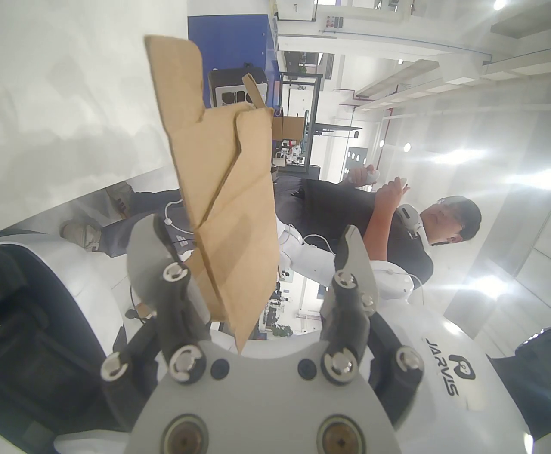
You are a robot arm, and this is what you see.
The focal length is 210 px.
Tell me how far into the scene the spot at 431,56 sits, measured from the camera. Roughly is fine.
4.3 m
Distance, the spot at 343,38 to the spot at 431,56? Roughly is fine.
2.1 m
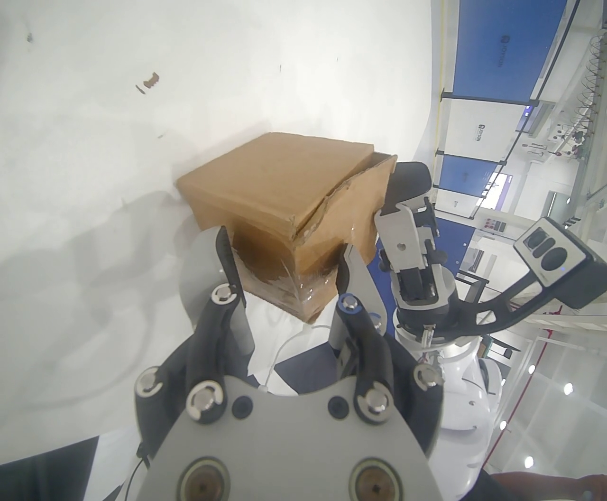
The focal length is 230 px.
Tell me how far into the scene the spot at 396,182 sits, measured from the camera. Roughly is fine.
0.2 m
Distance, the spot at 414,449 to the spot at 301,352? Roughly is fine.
0.4 m
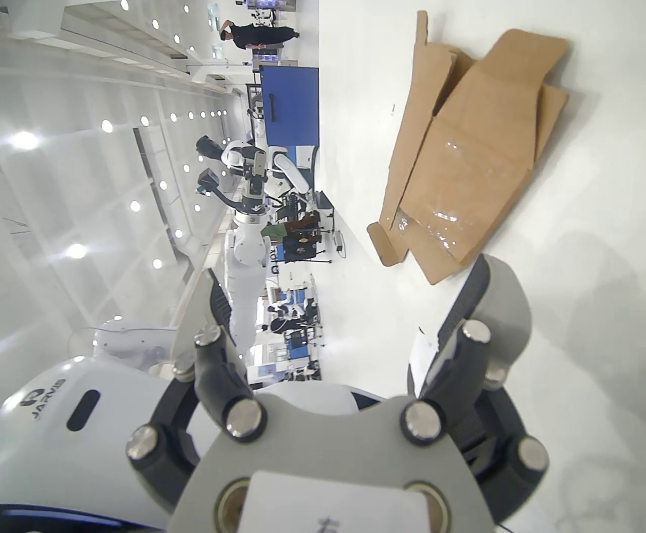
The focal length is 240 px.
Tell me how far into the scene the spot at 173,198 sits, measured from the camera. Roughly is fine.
5.8 m
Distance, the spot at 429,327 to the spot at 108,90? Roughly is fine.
6.7 m
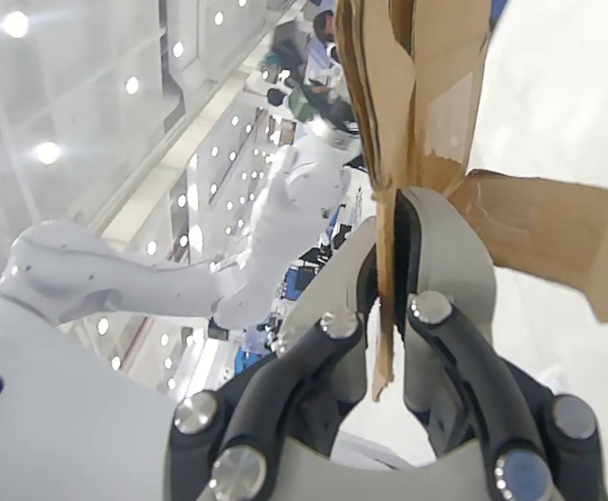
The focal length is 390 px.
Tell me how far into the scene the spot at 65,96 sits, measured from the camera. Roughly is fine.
4.5 m
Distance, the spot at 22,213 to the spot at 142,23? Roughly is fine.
2.8 m
